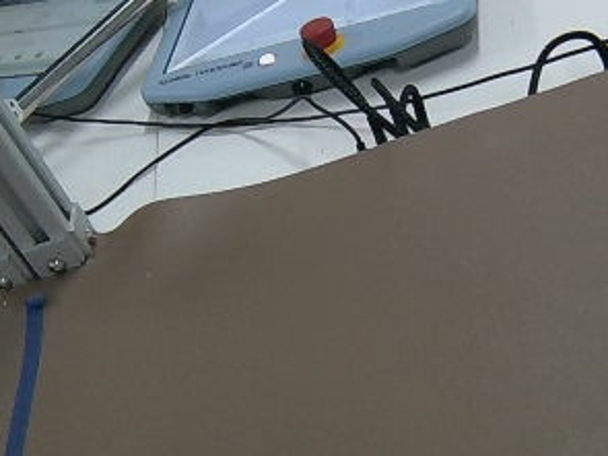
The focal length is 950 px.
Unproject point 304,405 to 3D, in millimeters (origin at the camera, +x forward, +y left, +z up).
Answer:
(423, 0, -79)

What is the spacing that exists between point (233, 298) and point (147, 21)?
564 mm

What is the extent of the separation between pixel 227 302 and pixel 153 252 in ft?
0.229

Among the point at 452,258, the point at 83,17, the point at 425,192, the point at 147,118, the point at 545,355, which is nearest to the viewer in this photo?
the point at 545,355

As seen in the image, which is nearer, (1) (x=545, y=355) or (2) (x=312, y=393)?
(1) (x=545, y=355)

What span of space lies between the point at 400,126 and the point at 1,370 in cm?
28.7

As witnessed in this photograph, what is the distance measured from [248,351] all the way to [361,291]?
62 mm

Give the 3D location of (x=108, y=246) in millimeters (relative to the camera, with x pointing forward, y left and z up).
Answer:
(554, 111, -11)

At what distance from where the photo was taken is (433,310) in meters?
0.438

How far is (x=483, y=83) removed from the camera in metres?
0.739

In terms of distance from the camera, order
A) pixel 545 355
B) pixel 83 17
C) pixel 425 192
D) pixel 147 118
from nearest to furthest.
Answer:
1. pixel 545 355
2. pixel 425 192
3. pixel 147 118
4. pixel 83 17

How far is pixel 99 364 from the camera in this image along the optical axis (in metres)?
0.491

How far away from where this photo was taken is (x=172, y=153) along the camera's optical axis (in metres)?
0.819

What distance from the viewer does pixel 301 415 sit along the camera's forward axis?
41.9cm

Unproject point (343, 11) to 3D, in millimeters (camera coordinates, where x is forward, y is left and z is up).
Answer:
(836, -34, 185)

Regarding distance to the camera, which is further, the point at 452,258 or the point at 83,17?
the point at 83,17

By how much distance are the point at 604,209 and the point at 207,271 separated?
0.209 m

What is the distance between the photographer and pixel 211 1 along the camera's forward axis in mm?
942

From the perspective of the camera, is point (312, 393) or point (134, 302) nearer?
point (312, 393)

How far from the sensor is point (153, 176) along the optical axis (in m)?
0.803

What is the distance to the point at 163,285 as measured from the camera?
518mm

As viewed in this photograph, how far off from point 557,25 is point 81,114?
0.446 metres

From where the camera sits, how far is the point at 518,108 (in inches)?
20.80
